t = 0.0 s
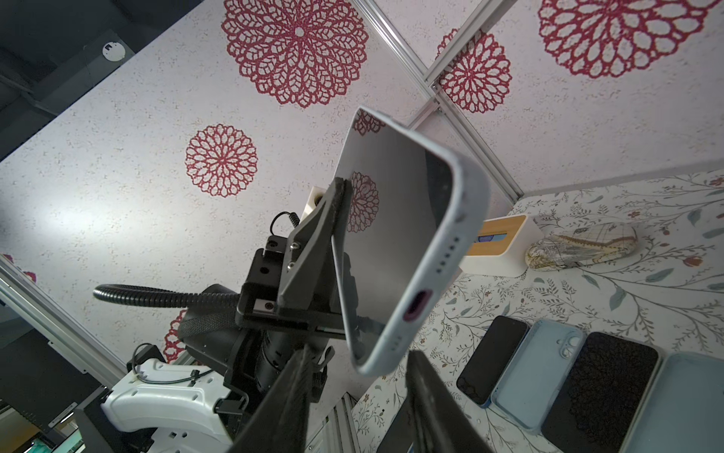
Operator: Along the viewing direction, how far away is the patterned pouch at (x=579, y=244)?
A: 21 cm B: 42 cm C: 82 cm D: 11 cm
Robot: B
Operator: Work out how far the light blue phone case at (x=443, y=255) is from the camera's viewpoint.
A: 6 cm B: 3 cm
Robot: A
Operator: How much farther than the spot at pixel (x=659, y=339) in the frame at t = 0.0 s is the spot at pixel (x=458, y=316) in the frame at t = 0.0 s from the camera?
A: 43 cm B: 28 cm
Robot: B
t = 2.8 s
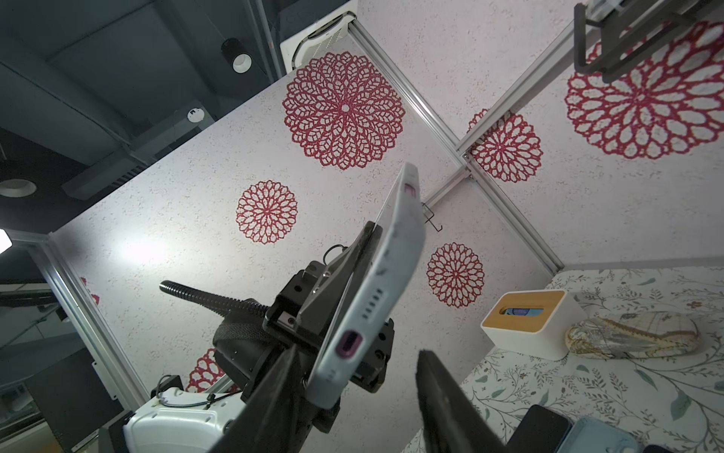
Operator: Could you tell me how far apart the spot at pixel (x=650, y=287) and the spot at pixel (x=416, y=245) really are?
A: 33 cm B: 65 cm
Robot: B
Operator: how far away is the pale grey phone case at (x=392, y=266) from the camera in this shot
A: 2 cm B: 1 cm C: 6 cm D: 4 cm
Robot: C
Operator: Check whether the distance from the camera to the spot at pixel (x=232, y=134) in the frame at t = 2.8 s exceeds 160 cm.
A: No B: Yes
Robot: A
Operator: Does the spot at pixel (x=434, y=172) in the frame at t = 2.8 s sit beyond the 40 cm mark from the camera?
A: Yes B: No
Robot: A
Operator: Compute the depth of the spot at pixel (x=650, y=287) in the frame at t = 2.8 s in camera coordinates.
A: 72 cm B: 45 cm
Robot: B
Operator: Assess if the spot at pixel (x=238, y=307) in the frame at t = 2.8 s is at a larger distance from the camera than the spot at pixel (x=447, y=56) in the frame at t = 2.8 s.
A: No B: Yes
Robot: A
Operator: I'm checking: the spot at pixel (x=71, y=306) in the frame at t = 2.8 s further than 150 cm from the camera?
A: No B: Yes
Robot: A
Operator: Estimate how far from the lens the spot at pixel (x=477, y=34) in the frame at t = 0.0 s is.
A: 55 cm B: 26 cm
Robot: A
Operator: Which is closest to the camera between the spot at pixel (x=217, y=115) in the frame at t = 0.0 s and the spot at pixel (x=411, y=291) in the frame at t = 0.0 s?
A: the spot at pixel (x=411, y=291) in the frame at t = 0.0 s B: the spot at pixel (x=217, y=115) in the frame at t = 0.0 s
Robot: A
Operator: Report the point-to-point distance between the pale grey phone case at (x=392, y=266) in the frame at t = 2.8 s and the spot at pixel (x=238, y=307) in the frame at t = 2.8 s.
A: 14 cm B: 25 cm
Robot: B
